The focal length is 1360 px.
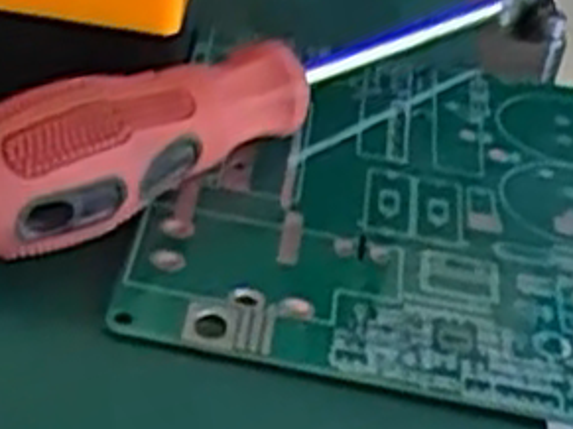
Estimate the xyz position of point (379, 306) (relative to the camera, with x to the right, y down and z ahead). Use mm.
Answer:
(20, 20, 305)

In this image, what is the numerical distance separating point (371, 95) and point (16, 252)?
13.3 cm

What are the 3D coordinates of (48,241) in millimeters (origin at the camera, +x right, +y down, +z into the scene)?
(-52, 6, 294)

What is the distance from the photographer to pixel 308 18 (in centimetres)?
43.8

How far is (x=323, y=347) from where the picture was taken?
0.292 metres

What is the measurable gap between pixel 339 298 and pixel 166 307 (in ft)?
0.128

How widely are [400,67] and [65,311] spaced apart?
0.144 m

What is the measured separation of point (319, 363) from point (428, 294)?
37mm

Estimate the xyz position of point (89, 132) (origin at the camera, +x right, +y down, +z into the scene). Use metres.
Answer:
(-0.043, -0.018, 0.293)

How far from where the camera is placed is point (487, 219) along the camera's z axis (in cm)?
34.3

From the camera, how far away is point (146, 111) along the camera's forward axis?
308 mm

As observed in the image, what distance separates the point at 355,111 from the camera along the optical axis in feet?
1.265

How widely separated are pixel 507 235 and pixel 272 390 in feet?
0.278

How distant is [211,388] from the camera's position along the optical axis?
283mm

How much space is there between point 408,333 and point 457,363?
1.2cm

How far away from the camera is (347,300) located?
0.305 meters

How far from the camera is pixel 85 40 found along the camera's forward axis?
1.082 feet

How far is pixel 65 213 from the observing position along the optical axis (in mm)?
290
